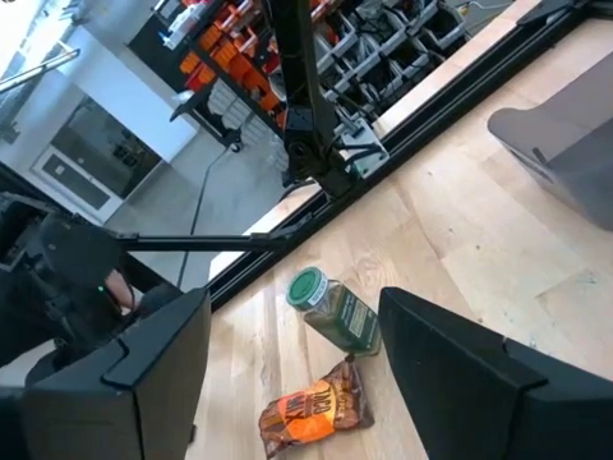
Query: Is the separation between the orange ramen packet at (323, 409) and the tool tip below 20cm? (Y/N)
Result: N.
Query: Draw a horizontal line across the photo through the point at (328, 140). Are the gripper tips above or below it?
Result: Below.
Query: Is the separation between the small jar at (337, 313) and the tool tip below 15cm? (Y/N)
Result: N.
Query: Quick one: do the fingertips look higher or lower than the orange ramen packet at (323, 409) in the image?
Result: Higher.
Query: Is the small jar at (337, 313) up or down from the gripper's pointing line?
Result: Down.
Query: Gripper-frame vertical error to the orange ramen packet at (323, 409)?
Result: Down by 25.0cm.
